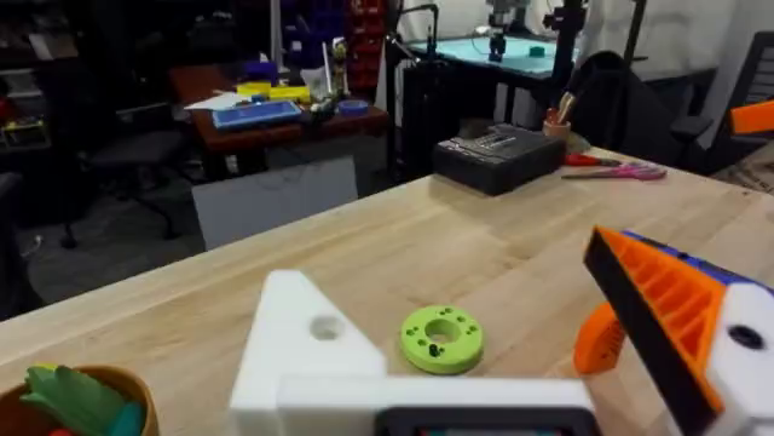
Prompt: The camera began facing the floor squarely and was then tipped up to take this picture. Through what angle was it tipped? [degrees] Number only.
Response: 62

